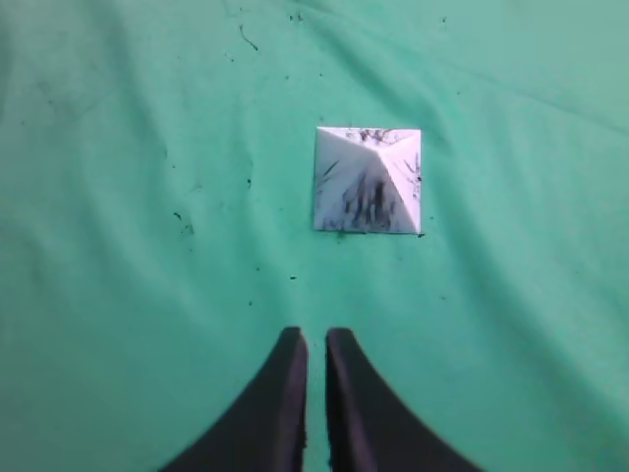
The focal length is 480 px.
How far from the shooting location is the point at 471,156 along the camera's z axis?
285mm

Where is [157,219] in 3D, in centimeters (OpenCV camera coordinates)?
(-9.3, 0.1, 28.4)

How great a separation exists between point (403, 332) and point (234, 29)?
0.210 metres

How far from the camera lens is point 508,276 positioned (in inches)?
10.78

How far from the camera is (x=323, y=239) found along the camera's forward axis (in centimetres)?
28.0

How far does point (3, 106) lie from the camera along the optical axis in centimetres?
29.5

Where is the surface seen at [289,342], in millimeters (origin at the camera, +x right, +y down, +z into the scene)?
(-6, 27, 104)

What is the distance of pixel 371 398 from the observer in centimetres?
8.3

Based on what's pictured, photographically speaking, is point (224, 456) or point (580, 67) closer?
point (224, 456)

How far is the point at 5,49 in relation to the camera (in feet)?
0.989

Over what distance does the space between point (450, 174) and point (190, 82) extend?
0.167m

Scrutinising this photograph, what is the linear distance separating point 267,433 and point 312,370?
205 millimetres

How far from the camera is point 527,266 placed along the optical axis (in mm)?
274

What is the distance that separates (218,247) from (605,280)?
220mm

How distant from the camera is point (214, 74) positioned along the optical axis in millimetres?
297

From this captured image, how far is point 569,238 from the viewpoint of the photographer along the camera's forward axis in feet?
0.905

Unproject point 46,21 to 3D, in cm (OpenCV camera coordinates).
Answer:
(-16.9, -12.4, 30.5)

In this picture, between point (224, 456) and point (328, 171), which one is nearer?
point (224, 456)

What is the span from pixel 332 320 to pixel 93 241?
0.479ft

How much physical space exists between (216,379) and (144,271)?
2.89 inches
